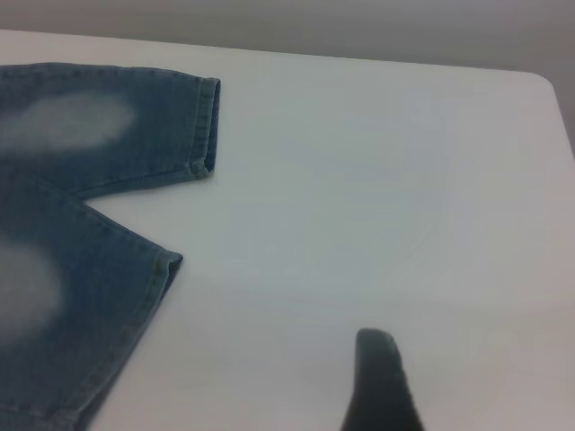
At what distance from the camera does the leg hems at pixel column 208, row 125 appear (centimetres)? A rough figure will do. 66
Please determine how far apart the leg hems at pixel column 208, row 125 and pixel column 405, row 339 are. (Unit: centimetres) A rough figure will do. 34
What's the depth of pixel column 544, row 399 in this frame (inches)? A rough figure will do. 18
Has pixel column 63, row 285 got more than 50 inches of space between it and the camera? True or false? false
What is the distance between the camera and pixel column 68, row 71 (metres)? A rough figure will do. 0.72
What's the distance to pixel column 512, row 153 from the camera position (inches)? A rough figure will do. 25
